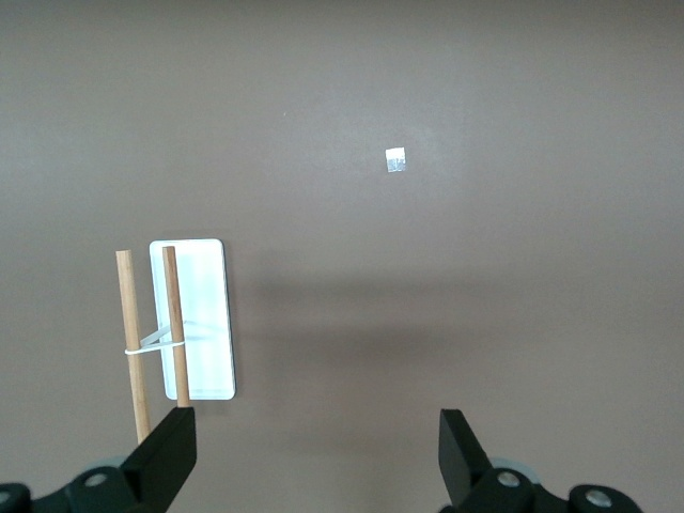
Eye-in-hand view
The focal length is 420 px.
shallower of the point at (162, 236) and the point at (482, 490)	the point at (482, 490)
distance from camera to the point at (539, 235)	55.7 centimeters
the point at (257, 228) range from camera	58.4 centimeters
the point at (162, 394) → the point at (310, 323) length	26.0 centimeters
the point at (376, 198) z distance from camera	56.6 centimeters
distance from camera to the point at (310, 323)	59.7 centimeters
